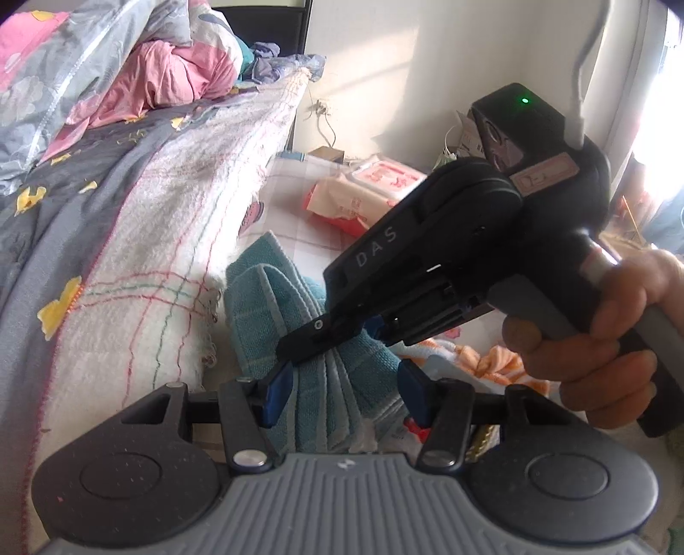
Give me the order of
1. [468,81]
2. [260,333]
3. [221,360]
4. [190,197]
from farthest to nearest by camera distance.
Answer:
1. [468,81]
2. [190,197]
3. [221,360]
4. [260,333]

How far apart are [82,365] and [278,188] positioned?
1.092 ft

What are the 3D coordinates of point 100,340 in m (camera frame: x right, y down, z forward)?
(-0.138, 0.028, 0.140)

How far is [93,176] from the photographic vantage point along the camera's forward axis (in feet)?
1.048

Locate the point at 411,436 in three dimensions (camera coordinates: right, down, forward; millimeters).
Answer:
(36, 78, 158)

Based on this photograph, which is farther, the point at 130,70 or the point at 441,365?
the point at 130,70

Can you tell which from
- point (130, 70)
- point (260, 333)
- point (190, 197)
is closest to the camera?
point (260, 333)

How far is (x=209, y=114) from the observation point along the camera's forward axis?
1.866 feet

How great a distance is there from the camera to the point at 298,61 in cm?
112.8

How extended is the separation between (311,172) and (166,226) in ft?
0.902

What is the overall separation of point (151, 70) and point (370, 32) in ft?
4.161

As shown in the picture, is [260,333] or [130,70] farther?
[130,70]

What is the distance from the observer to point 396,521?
4.2 centimetres

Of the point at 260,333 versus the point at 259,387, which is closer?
the point at 259,387

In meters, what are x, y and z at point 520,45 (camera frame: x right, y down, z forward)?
(1.039, -1.465, 1.252)

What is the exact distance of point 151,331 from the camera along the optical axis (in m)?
0.156

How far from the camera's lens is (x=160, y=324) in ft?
0.532

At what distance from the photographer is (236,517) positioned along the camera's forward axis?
1.63 inches

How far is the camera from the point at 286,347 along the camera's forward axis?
146mm

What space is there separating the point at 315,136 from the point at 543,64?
1439 millimetres

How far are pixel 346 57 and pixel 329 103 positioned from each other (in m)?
0.290

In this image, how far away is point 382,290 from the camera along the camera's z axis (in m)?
0.124

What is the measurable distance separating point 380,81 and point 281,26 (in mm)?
632
